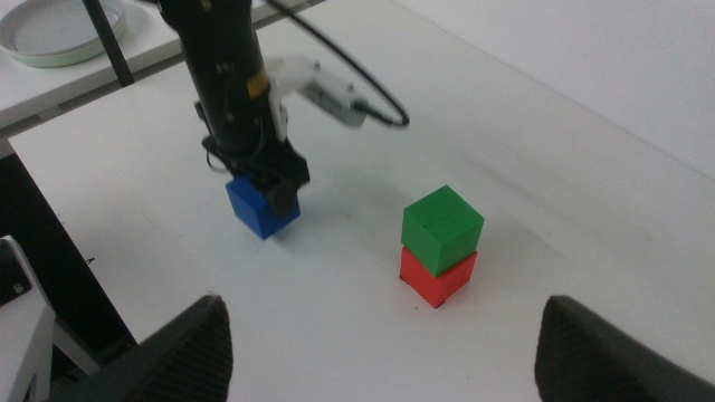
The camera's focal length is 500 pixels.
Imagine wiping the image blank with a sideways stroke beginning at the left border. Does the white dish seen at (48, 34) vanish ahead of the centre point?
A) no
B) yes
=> B)
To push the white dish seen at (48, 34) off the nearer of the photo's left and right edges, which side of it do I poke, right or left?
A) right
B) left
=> A)
